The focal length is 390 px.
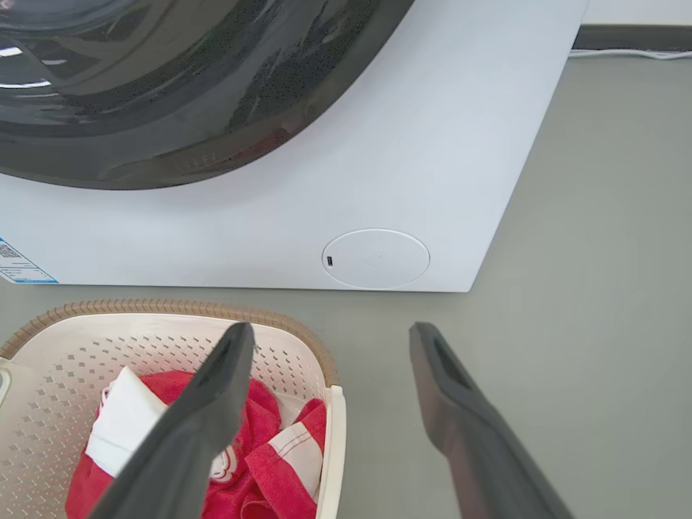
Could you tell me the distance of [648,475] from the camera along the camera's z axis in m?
0.360

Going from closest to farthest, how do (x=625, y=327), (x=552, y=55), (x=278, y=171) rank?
1. (x=552, y=55)
2. (x=278, y=171)
3. (x=625, y=327)

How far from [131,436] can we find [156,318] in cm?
9.7

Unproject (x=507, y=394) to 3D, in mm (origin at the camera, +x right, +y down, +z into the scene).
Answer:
(166, 140, 407)

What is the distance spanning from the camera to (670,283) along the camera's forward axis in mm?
455

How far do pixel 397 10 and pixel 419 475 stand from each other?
382 millimetres

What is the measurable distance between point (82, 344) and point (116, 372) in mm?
51

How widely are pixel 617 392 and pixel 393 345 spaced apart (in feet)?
0.749

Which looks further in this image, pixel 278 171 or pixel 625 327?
pixel 625 327

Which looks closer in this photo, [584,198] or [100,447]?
[100,447]

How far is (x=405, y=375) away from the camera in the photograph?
0.426 metres

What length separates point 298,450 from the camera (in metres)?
0.309

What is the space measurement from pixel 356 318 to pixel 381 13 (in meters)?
0.340

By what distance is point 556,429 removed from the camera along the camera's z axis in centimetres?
38.7

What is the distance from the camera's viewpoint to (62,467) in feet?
1.115

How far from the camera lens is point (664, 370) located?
0.408 m

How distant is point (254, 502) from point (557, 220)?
0.467 m

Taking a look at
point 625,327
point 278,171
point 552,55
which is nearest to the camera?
point 552,55

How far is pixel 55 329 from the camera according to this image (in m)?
0.322

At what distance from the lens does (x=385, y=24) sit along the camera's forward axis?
0.574 feet

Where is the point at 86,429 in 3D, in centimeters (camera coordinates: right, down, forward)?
(-26.0, 17.0, 36.6)

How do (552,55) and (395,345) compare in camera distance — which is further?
(395,345)

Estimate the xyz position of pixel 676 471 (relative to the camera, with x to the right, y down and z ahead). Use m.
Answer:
(0.307, 0.197, 0.360)
